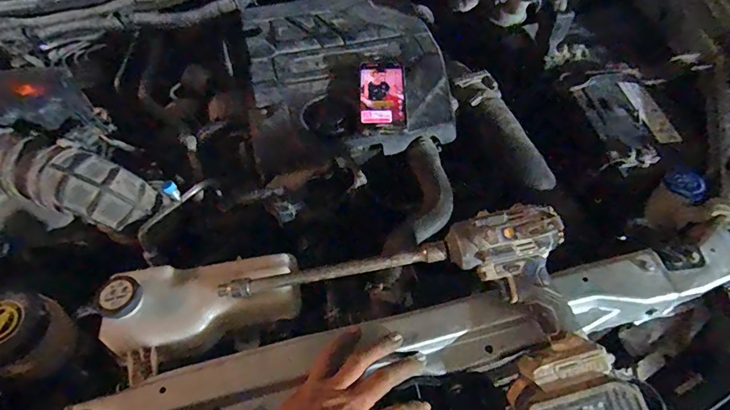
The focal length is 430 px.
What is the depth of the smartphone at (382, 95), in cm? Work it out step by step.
Edges: (380, 64), (380, 127)
Real size parallel to the image plane ≈ 10.1 cm
Apparent size = 127 − 64 = 63 px
Distance = focal length × real size / apparent size = 430 × 10.1 / 63 = 68.9 cm
